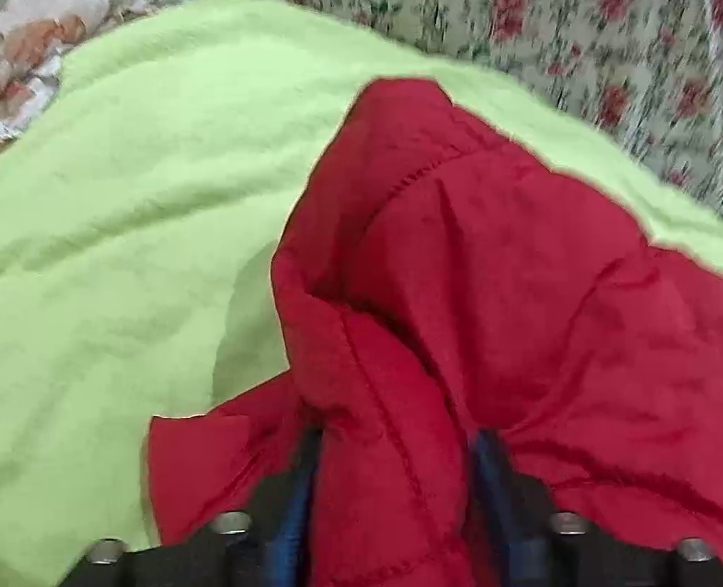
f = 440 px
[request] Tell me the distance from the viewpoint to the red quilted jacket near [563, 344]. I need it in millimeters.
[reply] I'd say 110 millimeters.
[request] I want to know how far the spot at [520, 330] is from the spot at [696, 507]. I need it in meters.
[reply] 0.09 meters
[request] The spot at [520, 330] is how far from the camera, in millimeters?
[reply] 107 millimeters from the camera.
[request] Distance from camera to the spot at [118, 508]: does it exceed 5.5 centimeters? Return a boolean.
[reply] True
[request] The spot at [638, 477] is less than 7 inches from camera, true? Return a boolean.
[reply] True
